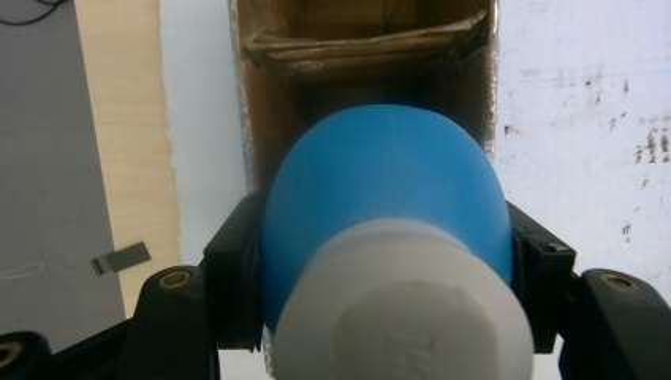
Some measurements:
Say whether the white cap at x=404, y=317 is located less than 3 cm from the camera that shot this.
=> no
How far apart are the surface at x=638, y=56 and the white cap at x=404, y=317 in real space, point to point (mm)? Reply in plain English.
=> The real-world distance between the surface at x=638, y=56 and the white cap at x=404, y=317 is approximately 359 mm.
